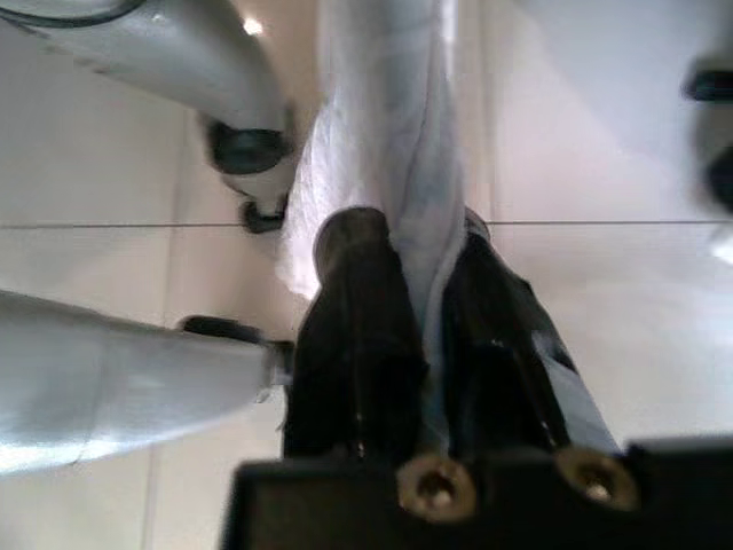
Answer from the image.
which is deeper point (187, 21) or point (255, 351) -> point (255, 351)
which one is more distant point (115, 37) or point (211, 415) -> point (211, 415)
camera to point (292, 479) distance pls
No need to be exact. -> 6 centimetres
